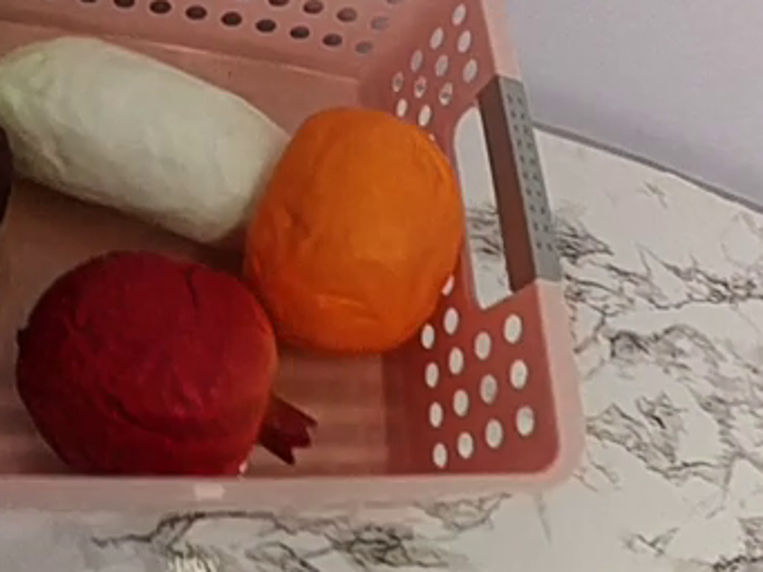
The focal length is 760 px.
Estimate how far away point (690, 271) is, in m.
0.402
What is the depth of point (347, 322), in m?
0.225
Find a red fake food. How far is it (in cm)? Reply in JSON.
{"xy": [144, 351], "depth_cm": 17.8}
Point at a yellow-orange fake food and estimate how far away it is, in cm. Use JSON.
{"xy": [359, 224], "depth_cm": 21.1}
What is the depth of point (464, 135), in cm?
26.8
